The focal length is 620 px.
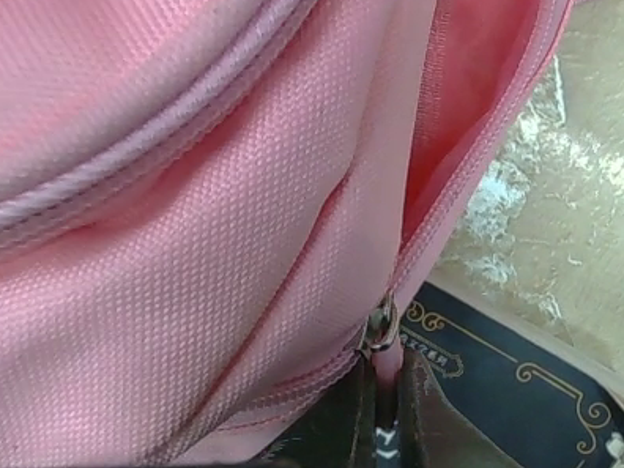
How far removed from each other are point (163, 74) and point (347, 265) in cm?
4.5

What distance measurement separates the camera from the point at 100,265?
0.292ft

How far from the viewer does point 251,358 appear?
106 millimetres

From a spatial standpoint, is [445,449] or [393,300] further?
[393,300]

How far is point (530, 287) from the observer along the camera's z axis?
0.20 meters

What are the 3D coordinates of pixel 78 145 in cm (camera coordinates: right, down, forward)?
(-3.0, -1.1, 8.6)

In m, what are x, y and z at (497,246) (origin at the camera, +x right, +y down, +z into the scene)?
(0.061, 0.004, 0.200)

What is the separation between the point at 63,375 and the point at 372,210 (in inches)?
2.28

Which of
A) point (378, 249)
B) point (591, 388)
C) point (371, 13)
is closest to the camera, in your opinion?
point (371, 13)

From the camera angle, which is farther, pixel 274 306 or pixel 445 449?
pixel 274 306

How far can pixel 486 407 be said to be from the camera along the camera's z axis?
185 mm

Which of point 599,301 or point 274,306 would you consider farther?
point 599,301

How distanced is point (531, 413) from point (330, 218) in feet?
0.37

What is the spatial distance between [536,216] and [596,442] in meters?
0.07

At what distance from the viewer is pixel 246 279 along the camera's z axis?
0.318ft

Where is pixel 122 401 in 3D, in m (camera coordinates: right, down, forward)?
(-0.028, 0.025, 0.095)

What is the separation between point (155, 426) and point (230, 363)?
15 millimetres

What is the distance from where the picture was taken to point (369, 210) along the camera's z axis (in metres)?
0.12

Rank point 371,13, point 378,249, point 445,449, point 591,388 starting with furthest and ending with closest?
point 591,388 → point 378,249 → point 371,13 → point 445,449

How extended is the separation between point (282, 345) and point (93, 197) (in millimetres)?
40

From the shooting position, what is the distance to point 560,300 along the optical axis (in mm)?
198

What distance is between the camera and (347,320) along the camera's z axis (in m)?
0.12

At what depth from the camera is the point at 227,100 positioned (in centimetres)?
9.2
